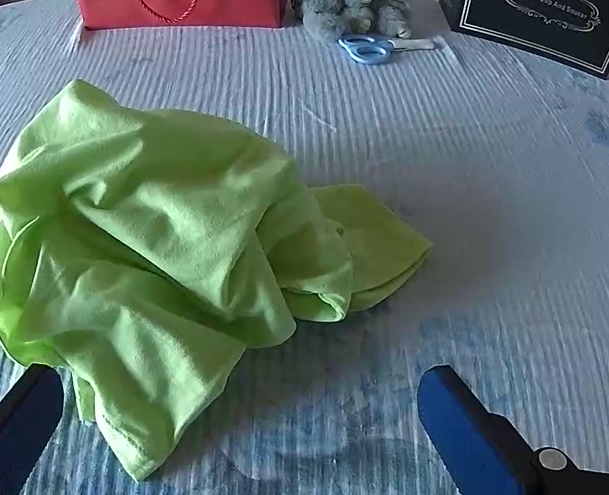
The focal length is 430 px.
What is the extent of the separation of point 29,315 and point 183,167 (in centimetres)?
11.9

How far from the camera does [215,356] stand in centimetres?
21.3

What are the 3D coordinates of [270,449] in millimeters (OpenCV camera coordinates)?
(-16, 115, 224)

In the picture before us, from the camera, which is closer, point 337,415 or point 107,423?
point 107,423

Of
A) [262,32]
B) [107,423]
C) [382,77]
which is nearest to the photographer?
[107,423]

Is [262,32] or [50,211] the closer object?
[50,211]

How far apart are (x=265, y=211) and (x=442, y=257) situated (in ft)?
0.495

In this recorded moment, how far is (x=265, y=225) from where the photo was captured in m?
0.229

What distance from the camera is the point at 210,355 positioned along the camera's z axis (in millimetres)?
212

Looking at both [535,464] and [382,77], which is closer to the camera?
[535,464]

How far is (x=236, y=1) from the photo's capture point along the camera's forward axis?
450 mm

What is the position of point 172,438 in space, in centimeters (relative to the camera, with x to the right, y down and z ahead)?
(-7.0, 10.7, 21.1)

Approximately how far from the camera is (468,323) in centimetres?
27.8

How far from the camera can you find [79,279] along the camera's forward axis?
20.0 centimetres

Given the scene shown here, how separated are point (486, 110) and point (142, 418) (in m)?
0.429

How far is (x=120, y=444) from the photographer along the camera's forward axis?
0.667ft

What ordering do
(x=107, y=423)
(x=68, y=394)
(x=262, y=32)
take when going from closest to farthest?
(x=107, y=423)
(x=68, y=394)
(x=262, y=32)

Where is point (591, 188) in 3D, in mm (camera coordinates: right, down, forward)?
(303, -59, 368)

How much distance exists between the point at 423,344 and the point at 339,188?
0.431 feet

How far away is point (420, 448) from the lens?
0.229 metres

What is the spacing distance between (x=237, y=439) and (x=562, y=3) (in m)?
0.641

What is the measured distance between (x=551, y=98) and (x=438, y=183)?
26.8 cm

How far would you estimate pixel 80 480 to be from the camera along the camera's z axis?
19.8cm
